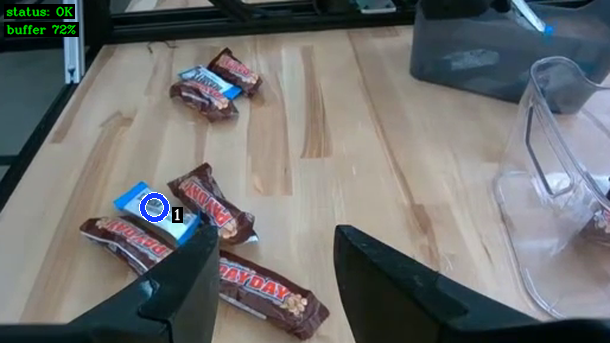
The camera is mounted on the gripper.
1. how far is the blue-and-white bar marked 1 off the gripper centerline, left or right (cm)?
left by 9.0 cm
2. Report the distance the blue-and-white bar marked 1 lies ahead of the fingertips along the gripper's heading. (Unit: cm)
20.0 cm
